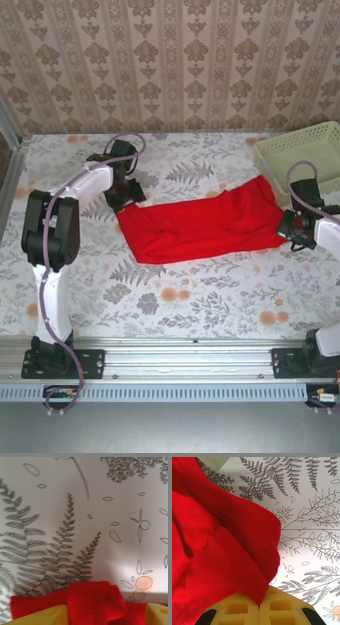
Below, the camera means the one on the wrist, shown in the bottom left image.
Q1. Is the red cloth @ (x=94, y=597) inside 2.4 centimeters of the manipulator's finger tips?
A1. Yes

